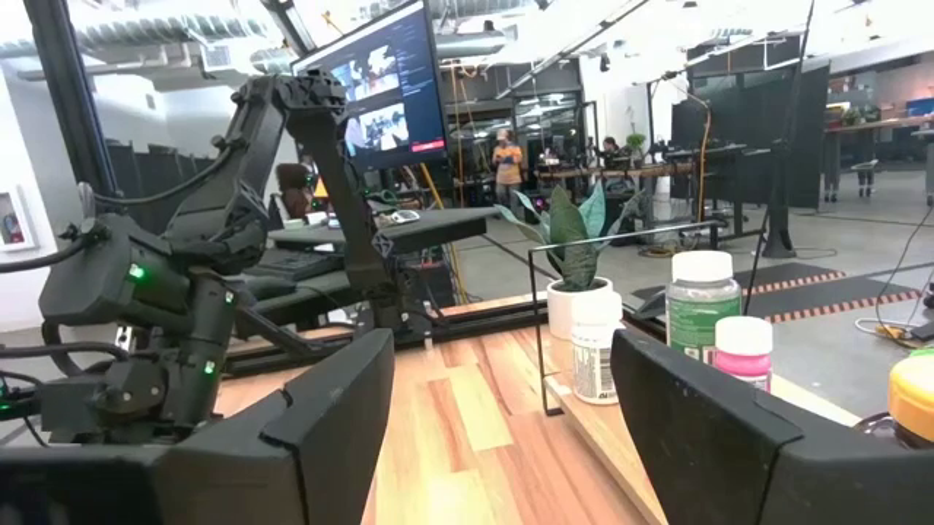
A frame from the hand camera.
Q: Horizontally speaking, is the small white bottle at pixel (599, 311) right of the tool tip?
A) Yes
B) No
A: A
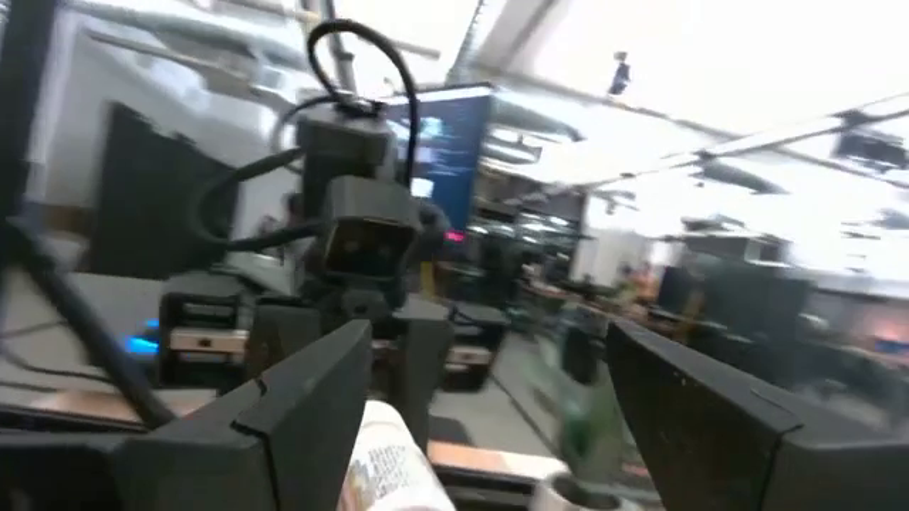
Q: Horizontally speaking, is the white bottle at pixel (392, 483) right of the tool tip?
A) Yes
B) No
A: B
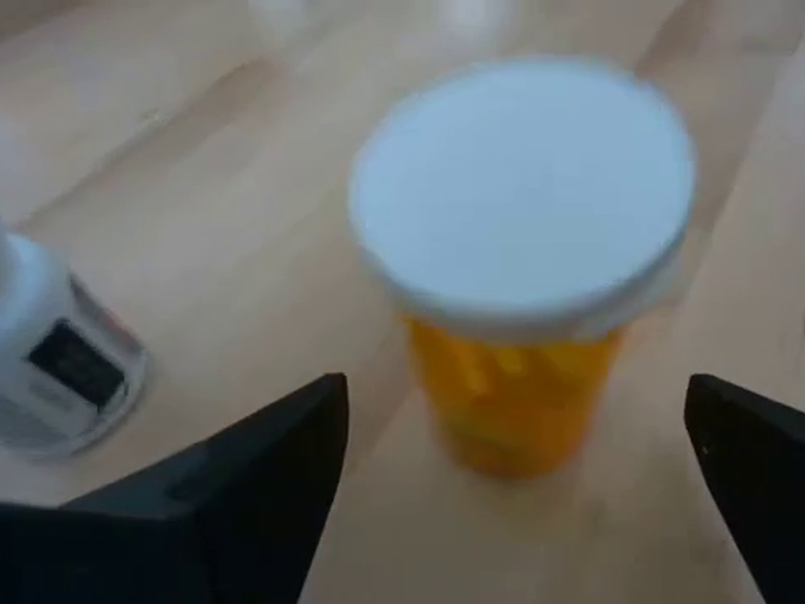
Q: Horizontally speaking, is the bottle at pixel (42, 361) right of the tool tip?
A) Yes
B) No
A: B
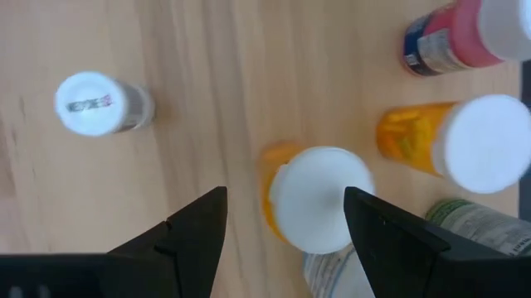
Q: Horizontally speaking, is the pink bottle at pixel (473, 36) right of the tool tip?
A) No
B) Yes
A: B
